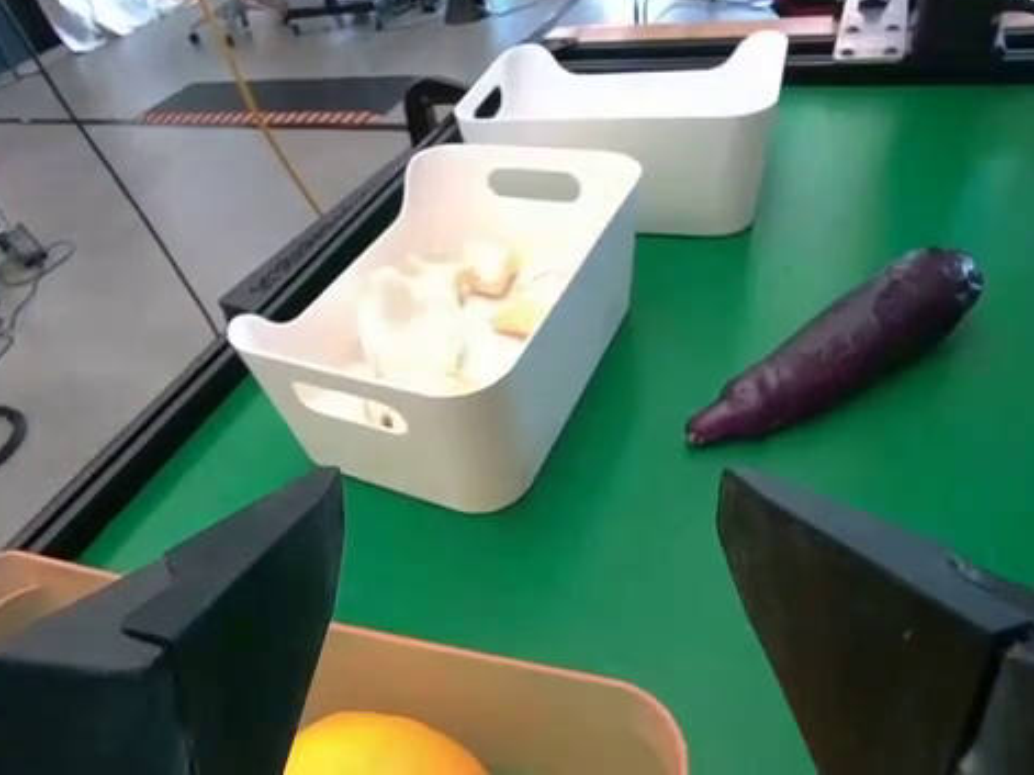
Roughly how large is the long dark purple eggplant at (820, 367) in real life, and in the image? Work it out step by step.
Real span ≈ 14.8 cm
Endpoints: (709, 444), (973, 264)
Apparent span = √((973 − 709)² + (444 − 264)²) = 320 px
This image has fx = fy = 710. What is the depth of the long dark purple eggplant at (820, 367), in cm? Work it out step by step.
Distance = focal length × real span / apparent span = 710 × 14.8 / 320 = 32.8 cm
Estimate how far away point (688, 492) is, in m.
0.312
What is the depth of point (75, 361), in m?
2.067
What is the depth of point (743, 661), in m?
0.255
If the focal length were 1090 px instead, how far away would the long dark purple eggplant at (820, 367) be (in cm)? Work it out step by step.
Distance = focal length × real span / apparent span = 1090 × 14.8 / 320 = 50.4 cm
